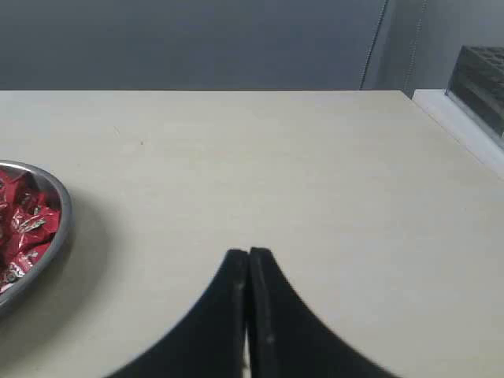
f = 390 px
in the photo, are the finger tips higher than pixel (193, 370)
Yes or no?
Yes.
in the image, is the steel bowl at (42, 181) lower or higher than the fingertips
Higher.
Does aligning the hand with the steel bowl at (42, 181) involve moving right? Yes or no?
No
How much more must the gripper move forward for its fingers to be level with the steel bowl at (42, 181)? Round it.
0.26 m forward.
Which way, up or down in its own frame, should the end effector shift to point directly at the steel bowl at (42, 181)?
Down.
